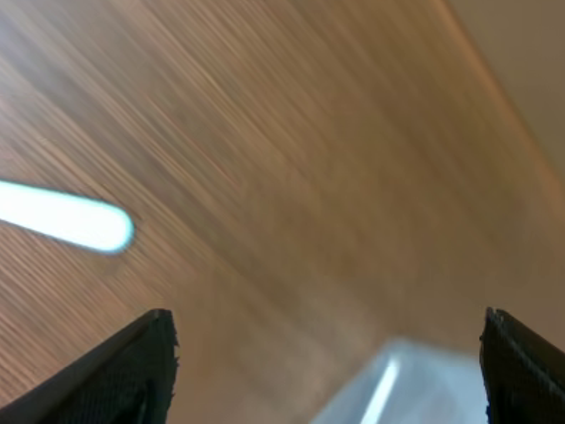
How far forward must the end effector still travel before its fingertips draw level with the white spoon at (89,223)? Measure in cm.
12.1 centimeters
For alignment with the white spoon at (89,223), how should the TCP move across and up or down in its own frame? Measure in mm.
Left 119 millimeters / down 52 millimeters
